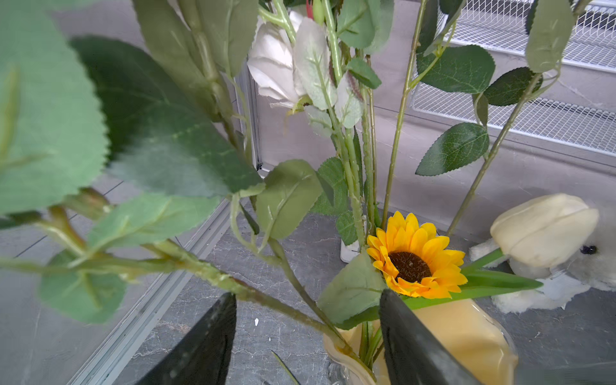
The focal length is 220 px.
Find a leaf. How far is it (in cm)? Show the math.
Location: (460, 146)
Edge pixels: (443, 133), (457, 168)
Span in the image = sqrt((457 - 443)**2 + (168 - 133)**2) = 38 px
Physical span ~ 2.8 cm
Distance from the camera = focal length * physical span / span in the image = 220 * 2.8 / 38 = 16.2 cm
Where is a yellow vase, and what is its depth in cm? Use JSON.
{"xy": [460, 325], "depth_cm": 19.1}
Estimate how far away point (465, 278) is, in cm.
14.5
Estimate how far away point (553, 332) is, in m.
0.384
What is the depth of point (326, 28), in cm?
11.3
